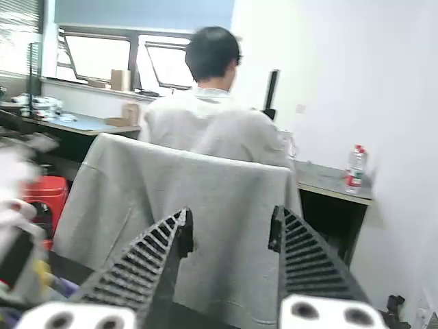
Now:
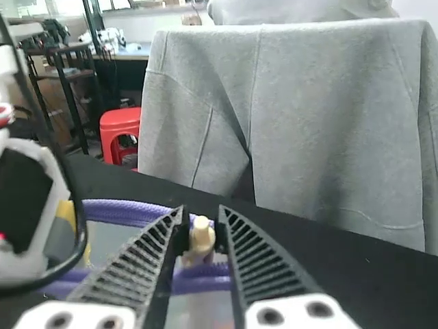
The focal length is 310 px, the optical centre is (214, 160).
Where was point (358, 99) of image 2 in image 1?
[244, 217]
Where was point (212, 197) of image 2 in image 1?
hidden
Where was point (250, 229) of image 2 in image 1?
on the gripper
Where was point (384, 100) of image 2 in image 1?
[261, 220]
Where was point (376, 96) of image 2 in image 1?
[256, 216]
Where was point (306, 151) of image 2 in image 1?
[204, 251]
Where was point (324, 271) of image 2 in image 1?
out of view
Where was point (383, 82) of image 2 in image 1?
[261, 207]
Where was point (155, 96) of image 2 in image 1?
[85, 187]
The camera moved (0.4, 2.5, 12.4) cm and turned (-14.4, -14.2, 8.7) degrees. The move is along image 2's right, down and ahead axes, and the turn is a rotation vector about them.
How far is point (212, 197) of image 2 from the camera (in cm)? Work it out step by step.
Match in image 1: hidden, so can't triangulate
Depth by eye ≈ 45.4 cm
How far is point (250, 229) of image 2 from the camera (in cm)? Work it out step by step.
Match in image 1: it moves with the camera, so can't triangulate
Depth by eye ≈ 11.4 cm
